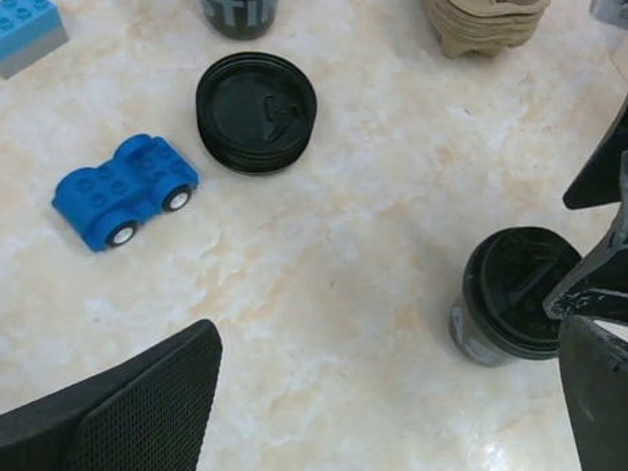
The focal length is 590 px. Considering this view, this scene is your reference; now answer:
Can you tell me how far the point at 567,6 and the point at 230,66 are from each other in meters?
0.400

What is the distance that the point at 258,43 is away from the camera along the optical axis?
0.558m

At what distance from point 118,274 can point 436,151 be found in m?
0.285

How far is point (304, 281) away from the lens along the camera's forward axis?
1.497ft

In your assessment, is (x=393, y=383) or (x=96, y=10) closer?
(x=393, y=383)

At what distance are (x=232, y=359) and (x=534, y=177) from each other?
312 millimetres

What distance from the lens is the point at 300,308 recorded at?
446 millimetres

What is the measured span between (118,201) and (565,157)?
1.287 feet

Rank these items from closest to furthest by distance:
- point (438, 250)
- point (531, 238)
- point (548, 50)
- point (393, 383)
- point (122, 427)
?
point (122, 427) < point (531, 238) < point (393, 383) < point (438, 250) < point (548, 50)

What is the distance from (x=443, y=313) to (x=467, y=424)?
8.7 cm

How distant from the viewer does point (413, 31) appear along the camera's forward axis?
58.5 cm

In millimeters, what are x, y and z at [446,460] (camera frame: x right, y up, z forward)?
(95, -161, 403)

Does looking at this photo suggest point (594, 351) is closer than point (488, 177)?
Yes

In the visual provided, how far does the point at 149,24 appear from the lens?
55.7 centimetres

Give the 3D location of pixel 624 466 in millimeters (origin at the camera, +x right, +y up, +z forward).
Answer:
(57, -42, 99)

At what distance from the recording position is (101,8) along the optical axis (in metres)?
0.560

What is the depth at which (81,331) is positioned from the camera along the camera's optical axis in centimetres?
42.7

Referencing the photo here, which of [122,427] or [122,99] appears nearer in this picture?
[122,427]

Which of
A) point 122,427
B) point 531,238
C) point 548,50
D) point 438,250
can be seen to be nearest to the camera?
point 122,427

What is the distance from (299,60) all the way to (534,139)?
0.235 m

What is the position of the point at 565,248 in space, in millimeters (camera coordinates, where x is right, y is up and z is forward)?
(166, -9, 367)

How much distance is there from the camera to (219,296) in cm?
44.6

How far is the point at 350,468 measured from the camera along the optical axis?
0.397 metres
